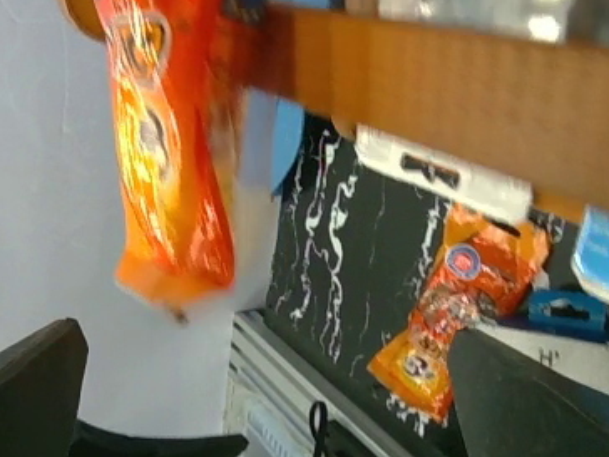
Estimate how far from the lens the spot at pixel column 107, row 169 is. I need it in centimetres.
Estimated at 65.6 cm.
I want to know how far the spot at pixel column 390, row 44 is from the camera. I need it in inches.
It's roughly 4.7 in from the lens.
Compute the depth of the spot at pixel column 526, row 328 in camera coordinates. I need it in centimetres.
Roughly 41.5 cm from the viewpoint.
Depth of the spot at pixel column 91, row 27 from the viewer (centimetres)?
24.7 cm.
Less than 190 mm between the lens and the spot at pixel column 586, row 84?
Yes.
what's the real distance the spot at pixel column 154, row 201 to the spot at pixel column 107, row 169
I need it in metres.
roughly 0.538 m
